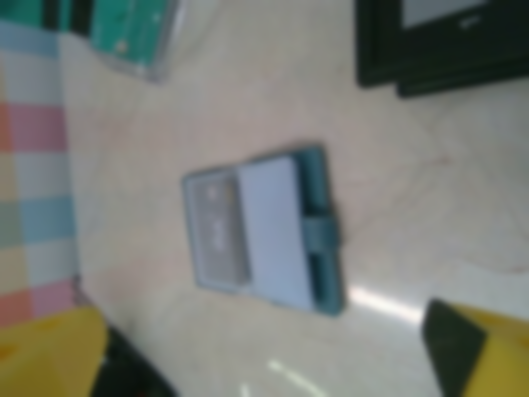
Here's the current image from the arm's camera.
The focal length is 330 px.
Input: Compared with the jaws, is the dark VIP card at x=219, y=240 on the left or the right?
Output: left
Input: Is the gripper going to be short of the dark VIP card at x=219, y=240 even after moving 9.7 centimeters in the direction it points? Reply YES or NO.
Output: YES
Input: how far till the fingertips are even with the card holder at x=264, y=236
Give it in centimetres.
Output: 12.0 centimeters
